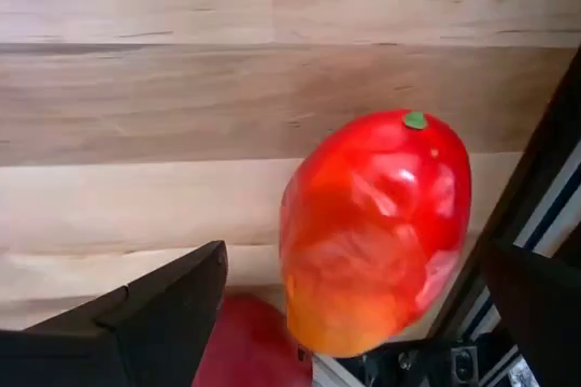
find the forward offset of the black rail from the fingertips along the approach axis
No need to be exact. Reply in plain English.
About 0.04 m, forward only.
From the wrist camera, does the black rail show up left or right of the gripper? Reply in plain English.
Confirmed: right.
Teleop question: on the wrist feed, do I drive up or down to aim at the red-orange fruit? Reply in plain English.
Up, toward the red-orange fruit.
